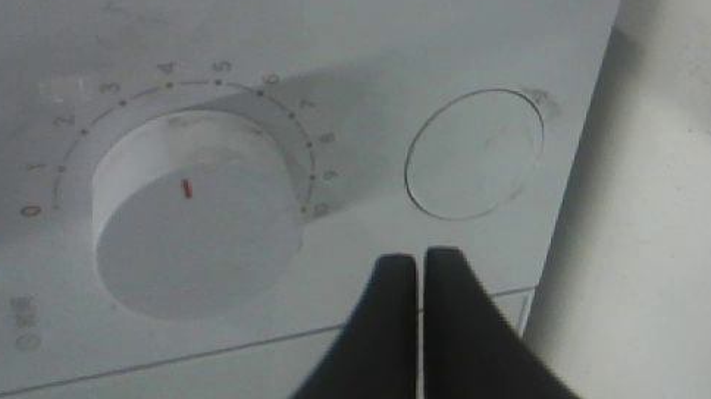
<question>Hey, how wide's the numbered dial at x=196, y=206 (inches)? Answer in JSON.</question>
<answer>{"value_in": 1.4}</answer>
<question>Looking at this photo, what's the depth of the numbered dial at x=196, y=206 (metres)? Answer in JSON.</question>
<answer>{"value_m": 0.125}</answer>
